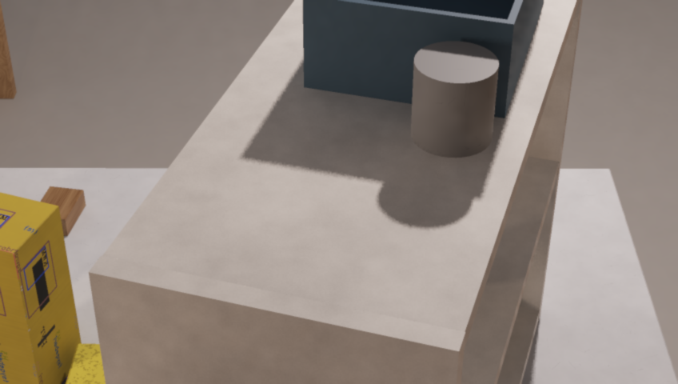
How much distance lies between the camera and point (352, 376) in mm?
689

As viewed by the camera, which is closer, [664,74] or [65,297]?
[65,297]

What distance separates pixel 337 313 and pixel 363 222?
8.7 cm

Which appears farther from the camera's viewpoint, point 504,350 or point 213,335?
point 504,350

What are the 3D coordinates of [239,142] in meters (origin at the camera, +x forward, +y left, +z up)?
(0.820, 0.068, 0.034)

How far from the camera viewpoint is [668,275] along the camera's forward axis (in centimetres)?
250.6

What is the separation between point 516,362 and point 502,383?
33mm

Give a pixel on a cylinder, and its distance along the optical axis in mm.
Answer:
(453,98), 778 mm

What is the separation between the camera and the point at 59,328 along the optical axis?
3.741 feet

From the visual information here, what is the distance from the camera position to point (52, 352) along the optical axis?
1.136 metres

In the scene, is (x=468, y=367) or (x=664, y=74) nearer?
(x=468, y=367)

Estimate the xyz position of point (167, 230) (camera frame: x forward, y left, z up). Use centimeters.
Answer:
(74.0, 10.5, -2.3)

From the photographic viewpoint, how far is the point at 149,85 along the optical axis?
3.125 m

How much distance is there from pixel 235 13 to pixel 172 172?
2.713 metres

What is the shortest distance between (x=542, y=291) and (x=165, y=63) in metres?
2.147

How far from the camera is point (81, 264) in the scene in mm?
1323

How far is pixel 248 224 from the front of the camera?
0.745 metres

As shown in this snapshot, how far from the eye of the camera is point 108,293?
2.334ft
